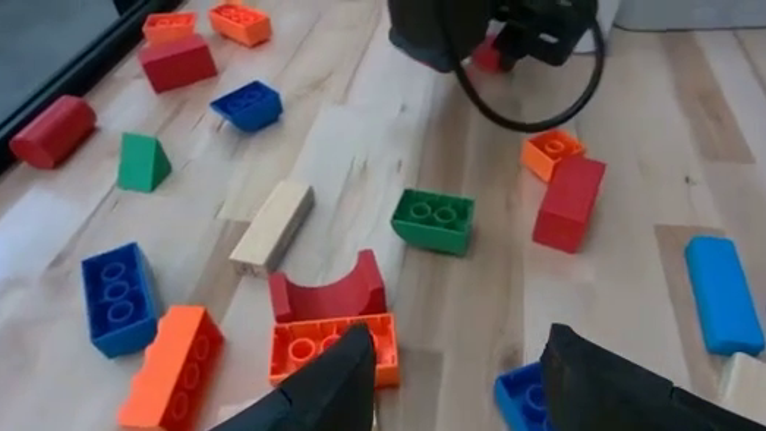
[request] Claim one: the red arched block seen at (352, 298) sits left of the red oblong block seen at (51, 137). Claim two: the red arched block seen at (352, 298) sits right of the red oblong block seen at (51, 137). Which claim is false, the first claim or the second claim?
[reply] the first claim
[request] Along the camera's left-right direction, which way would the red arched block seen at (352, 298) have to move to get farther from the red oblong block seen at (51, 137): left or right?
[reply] right
